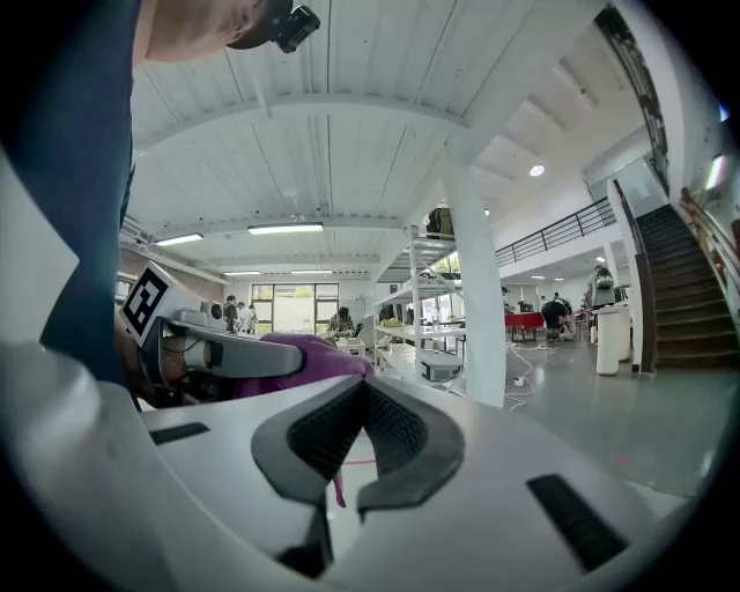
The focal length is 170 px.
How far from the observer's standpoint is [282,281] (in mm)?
5071

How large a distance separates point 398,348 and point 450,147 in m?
2.809

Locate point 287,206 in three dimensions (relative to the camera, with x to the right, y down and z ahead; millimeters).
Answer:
(-1240, -1307, 2375)

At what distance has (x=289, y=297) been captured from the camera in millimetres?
5089

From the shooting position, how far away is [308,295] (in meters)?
5.162

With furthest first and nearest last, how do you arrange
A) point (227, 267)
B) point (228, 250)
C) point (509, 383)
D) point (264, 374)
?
point (227, 267)
point (228, 250)
point (509, 383)
point (264, 374)

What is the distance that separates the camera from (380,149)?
151.9 cm

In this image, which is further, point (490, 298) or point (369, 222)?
point (369, 222)

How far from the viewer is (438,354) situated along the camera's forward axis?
1416mm

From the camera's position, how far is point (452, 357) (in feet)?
4.647

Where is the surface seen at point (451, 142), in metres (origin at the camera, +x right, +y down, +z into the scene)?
(0.816, -1.475, 1.321)

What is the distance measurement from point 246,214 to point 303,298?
3096 millimetres

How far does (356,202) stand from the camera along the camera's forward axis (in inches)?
96.15

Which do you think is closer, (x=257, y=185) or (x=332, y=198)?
(x=257, y=185)

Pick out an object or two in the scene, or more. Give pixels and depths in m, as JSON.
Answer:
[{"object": "cloth", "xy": [319, 354], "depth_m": 0.157}]

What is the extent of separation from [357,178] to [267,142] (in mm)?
1100

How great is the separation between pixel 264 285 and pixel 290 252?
1694 millimetres

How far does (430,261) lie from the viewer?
2161 mm
